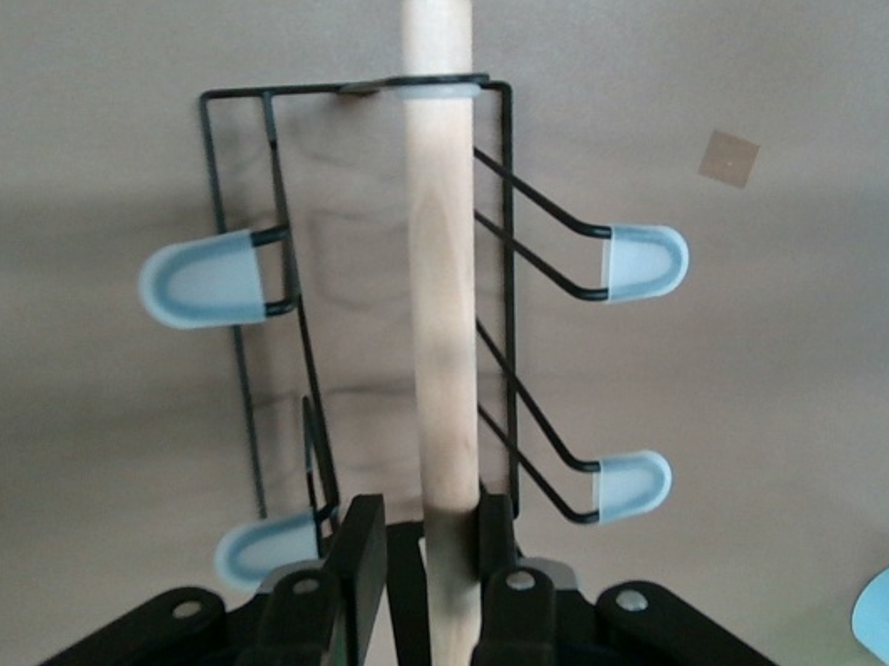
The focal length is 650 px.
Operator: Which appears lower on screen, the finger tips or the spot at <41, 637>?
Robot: the spot at <41, 637>
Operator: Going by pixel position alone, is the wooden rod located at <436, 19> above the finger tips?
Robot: yes
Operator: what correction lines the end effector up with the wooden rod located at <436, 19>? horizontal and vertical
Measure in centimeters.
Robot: 0.4 cm right and 11.5 cm up
